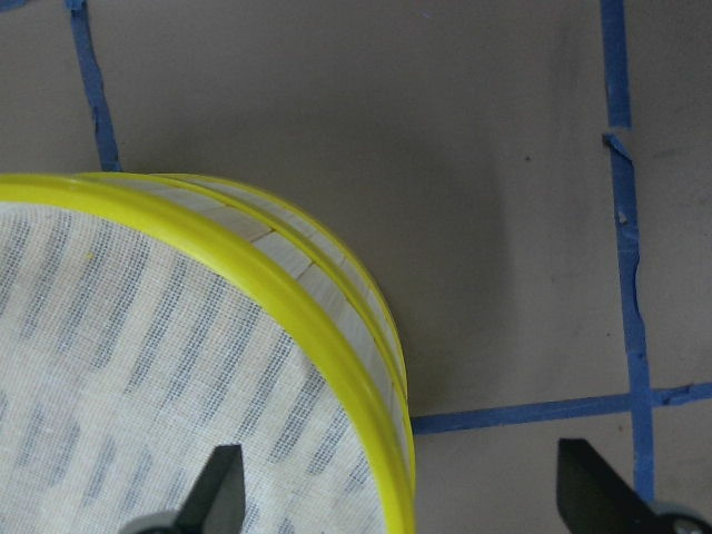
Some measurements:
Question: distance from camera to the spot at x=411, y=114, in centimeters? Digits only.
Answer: 24.0

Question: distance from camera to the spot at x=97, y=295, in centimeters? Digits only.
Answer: 17.4

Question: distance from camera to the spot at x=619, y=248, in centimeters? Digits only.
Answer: 24.5

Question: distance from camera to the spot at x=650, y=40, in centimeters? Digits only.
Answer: 22.8

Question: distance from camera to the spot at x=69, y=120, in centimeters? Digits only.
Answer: 25.1

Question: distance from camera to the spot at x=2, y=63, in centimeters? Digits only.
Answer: 24.8

